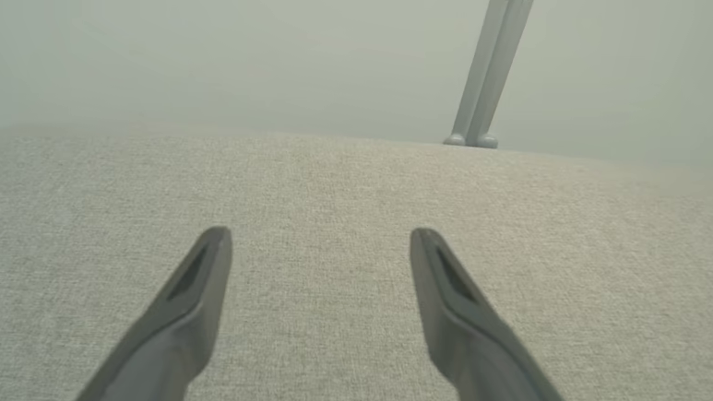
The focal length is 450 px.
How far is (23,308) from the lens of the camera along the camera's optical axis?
0.647 feet

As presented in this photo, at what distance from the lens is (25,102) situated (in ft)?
2.046

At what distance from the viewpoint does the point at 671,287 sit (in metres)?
0.287

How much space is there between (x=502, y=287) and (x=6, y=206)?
0.305 meters

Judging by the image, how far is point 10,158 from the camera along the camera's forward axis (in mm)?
309

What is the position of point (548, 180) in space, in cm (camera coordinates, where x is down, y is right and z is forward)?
(-1.6, 15.8, 39.1)

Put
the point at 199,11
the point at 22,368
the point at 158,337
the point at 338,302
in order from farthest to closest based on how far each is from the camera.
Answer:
the point at 199,11, the point at 338,302, the point at 22,368, the point at 158,337

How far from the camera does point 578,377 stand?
8.61 inches

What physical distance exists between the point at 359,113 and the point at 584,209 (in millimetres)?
433

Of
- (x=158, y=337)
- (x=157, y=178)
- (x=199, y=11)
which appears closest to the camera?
(x=158, y=337)

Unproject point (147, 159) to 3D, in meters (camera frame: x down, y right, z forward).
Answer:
(-0.031, -0.157, 0.329)

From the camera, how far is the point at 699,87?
2.457ft

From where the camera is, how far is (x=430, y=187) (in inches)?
13.67

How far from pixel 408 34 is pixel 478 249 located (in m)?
0.463

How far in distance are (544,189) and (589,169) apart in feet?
0.256

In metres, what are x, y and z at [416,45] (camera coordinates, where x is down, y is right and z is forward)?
(-0.224, 0.087, 0.678)

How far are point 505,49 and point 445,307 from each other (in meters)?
0.666

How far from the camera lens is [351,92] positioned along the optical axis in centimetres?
70.4

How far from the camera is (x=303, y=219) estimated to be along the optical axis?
0.289 meters

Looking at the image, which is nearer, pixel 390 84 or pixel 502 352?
pixel 502 352

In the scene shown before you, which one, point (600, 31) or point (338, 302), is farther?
point (600, 31)

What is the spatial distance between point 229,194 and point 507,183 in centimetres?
21.6

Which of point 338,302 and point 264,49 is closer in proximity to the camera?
point 338,302
